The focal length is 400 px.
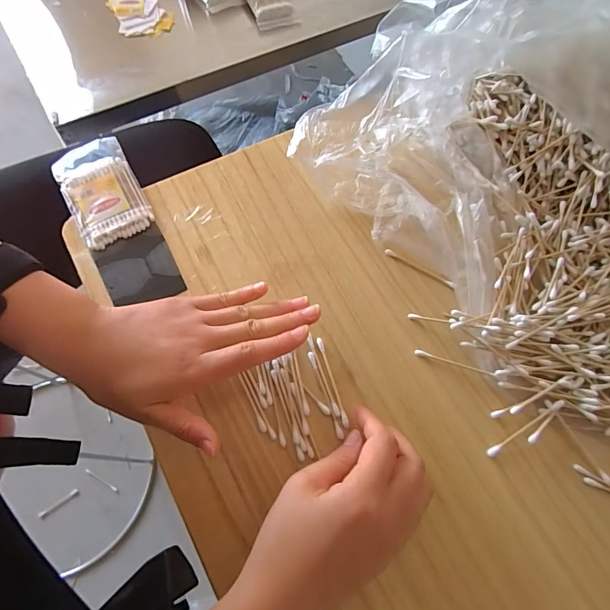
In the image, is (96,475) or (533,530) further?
(96,475)

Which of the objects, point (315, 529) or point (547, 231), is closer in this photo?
point (315, 529)

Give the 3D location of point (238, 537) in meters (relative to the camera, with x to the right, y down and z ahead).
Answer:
(-0.046, 0.160, 0.273)

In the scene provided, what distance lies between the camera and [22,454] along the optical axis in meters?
0.362

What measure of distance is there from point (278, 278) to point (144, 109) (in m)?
0.343

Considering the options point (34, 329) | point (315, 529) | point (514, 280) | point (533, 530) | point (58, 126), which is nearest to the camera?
point (315, 529)

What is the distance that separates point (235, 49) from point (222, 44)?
0.030 m

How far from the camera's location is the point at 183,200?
15.03 inches

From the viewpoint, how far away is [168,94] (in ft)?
1.735

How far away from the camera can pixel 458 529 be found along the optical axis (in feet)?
0.924

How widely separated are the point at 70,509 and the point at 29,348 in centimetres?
64.9

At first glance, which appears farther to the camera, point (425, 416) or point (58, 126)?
point (58, 126)

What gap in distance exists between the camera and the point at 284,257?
0.362m

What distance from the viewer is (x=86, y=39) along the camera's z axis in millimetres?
551

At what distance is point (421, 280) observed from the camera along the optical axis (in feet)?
1.187

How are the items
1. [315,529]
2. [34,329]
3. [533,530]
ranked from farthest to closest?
[533,530]
[34,329]
[315,529]

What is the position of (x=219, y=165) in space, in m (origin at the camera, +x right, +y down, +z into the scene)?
(-0.087, -0.141, 0.400)

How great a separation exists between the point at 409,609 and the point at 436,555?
0.125 ft

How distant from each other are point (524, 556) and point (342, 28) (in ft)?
2.187

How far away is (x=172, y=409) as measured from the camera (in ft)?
0.868

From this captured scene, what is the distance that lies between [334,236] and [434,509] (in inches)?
9.39

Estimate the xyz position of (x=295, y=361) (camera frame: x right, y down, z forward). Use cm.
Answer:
(-0.8, 4.5, 32.1)

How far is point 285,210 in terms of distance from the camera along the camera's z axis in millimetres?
383
